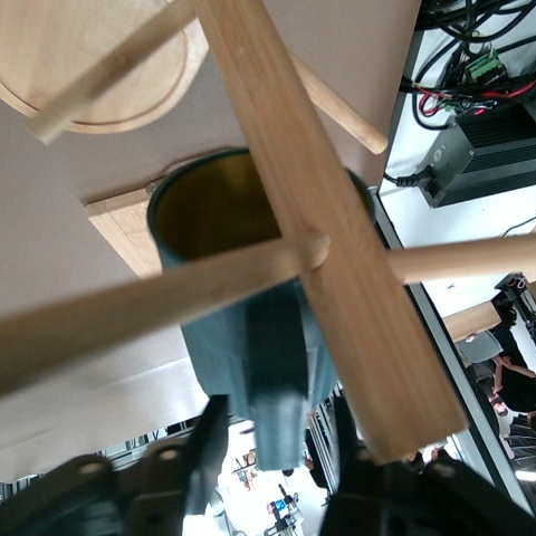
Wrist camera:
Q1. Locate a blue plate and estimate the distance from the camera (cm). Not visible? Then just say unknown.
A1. unknown

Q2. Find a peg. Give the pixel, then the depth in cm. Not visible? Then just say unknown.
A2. (135, 307), 8 cm

